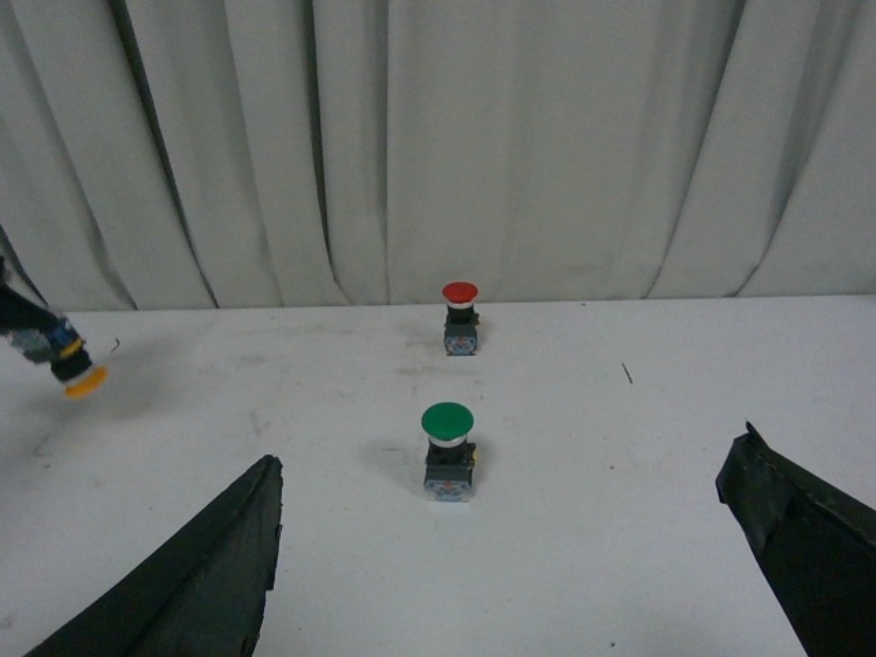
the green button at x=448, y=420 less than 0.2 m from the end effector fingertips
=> no
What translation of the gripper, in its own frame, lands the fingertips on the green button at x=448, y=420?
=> 0.002 m to the left, 0.183 m down, 0.236 m forward
